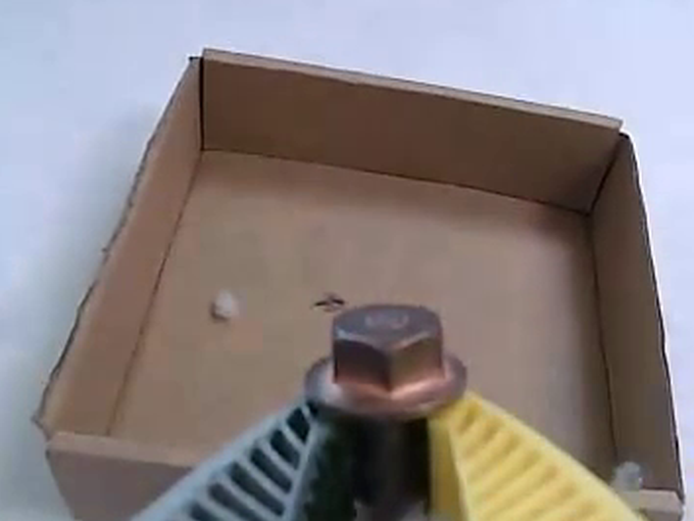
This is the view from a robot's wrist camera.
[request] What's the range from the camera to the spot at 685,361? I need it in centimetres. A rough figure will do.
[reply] 34
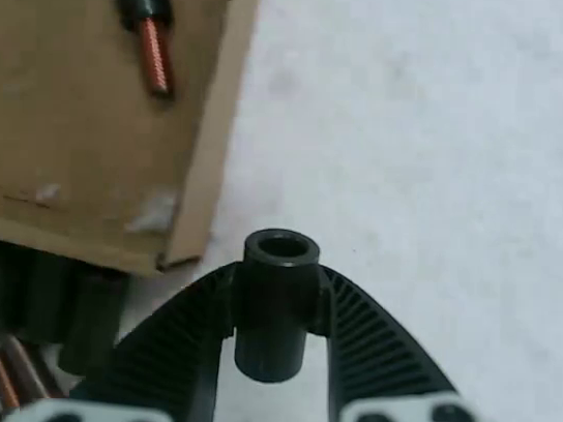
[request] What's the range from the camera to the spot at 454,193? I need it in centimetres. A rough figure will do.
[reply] 15
